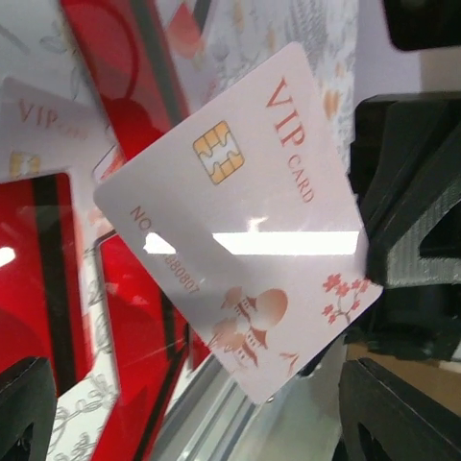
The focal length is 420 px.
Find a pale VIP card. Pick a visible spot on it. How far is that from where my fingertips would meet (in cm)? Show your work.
Where the fingertips would meet: pixel (198, 379), depth ≈ 9.5 cm
Pale VIP card: pixel (227, 206), depth ≈ 8.8 cm
Ahead = object depth - fingertip depth = 8.8 - 9.5 = -0.7 cm
Right of the fingertips ≈ 0.6 cm
Down from the fingertips ≈ -3.9 cm
Distance = √(ahead² + right² + down²) = √((-0.7)² + 0.6² + (-3.9)²) = 4.0 cm
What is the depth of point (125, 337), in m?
0.192
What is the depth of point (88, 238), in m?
0.162
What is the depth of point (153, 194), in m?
0.080
